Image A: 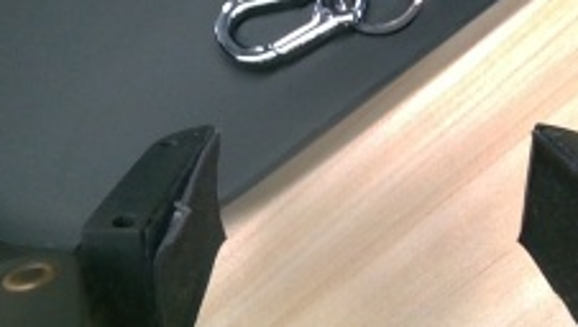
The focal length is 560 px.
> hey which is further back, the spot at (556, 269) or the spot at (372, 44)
spot at (372, 44)
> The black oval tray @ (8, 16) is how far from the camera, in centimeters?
17.0
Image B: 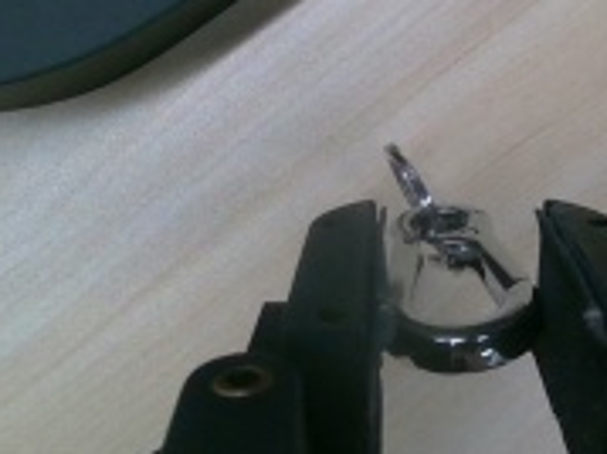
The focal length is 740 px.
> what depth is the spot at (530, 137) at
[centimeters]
17.3
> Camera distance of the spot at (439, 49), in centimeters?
17.1
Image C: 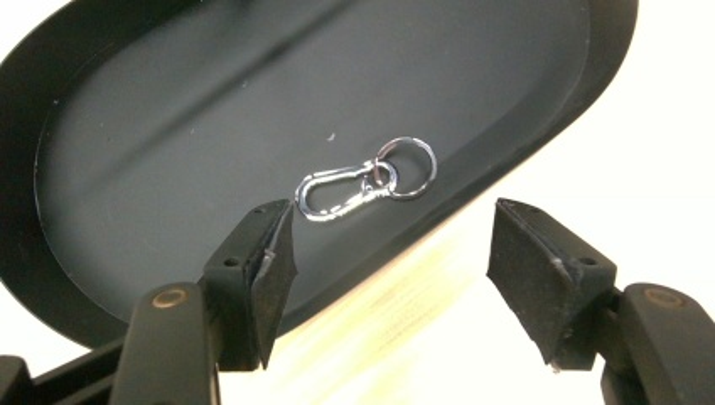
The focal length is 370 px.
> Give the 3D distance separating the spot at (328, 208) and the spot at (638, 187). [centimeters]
16.2
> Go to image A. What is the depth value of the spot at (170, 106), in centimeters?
17.2
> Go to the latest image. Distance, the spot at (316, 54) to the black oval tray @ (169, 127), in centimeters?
7.7
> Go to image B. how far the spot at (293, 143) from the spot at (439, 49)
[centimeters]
4.1
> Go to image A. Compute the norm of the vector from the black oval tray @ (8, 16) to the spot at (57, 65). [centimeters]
2.1
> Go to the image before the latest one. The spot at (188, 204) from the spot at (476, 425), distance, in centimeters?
8.6
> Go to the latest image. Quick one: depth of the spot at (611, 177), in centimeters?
18.9
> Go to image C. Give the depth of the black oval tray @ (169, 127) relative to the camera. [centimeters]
16.9
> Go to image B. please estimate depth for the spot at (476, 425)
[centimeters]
17.6
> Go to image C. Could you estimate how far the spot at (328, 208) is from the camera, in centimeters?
17.3
